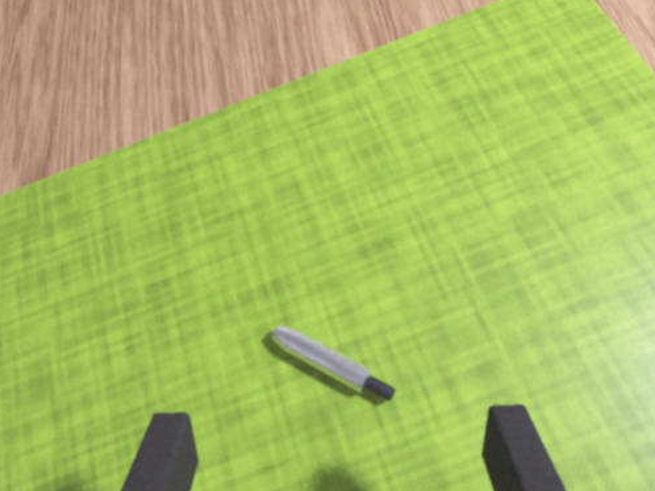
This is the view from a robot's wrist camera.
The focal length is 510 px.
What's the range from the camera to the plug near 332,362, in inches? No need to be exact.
7in.
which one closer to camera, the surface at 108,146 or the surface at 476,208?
The surface at 476,208.
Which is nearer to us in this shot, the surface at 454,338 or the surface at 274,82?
The surface at 454,338.
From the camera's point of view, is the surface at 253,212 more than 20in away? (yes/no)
No.
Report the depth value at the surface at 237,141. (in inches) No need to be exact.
10in.
